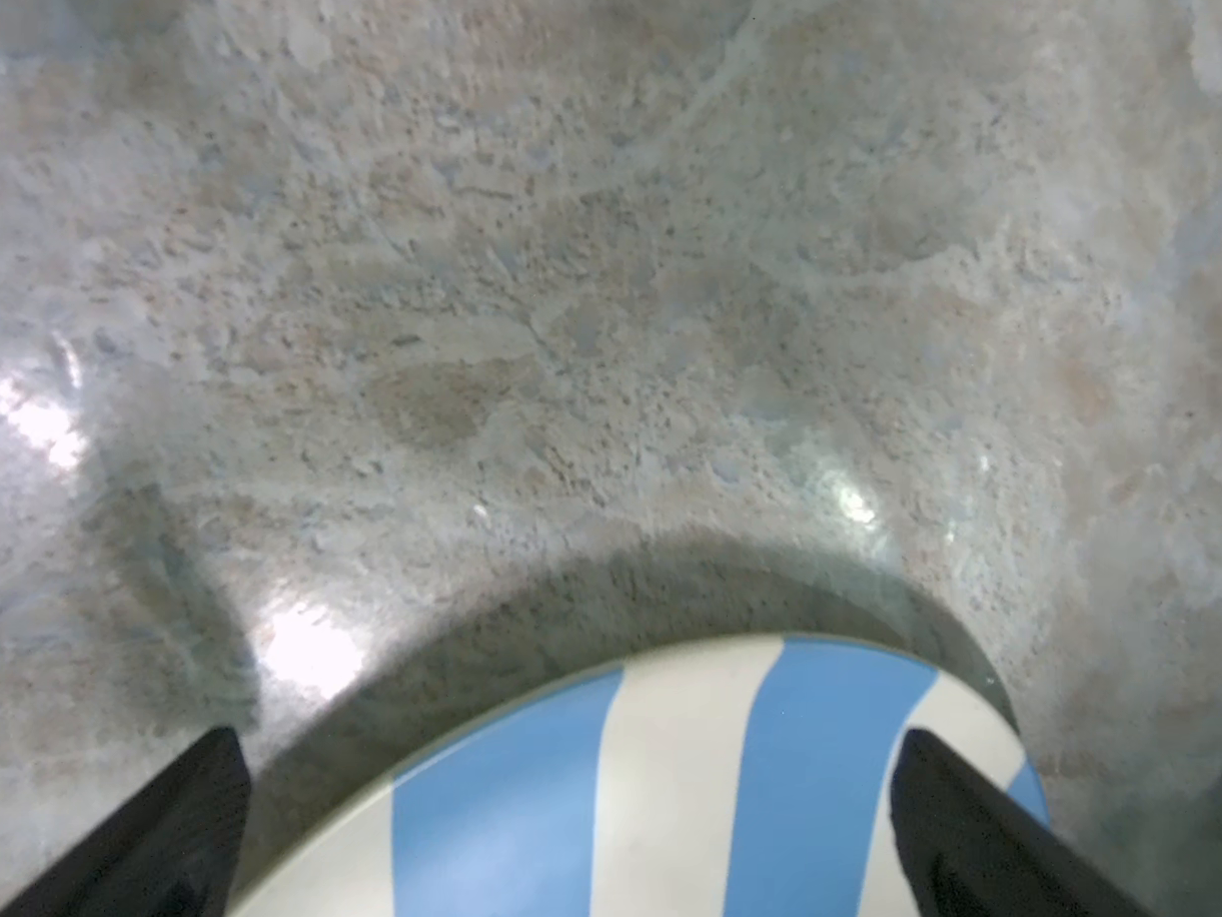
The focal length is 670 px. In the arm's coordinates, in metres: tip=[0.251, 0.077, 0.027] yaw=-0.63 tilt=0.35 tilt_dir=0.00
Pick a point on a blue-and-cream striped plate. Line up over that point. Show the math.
Blue-and-cream striped plate: at (658, 814)
Going straight down, the gripper lands at: (542, 672)
Gap right in the picture ≈ 0.022 m
Gap up in the picture ≈ -0.033 m
Picture right, in the arm's axes = (cos(yaw), sin(yaw)) = (cos(-0.63), sin(-0.63)) = (0.808, -0.589)
Picture up, in the arm's axes = (-sin(yaw), cos(yaw)) = (0.589, 0.808)
Move = gap right × picture right + gap up × picture up = 0.022 × (0.808, -0.589) + (-0.033) × (0.589, 0.808) = (-0.002, -0.040) m
Target = tip + move = (0.251, 0.077) + (-0.002, -0.040) = (0.249, 0.037) m
Distance to move = √((-0.002)² + (-0.040)²) = 0.040 m
Lined up before moving (within 0.02 m)? 0.040 ≥ 0.02, so no
